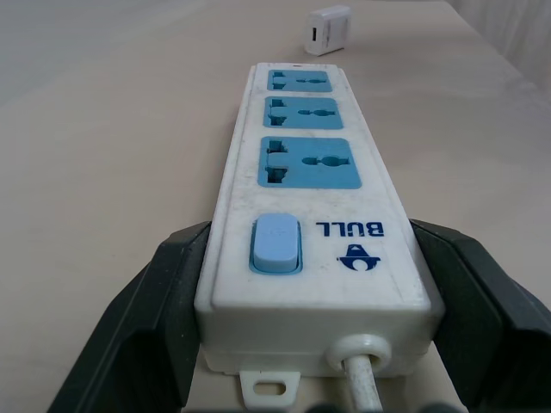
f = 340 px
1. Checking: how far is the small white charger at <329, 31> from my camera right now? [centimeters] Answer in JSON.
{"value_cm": 30.0}
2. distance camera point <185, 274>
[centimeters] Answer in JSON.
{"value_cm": 7.2}
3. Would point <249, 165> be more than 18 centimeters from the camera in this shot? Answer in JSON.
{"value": false}
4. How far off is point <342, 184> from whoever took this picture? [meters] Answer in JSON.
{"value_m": 0.107}
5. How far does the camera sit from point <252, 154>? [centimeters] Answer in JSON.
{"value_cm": 12.1}
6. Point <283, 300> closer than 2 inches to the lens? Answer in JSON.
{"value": false}
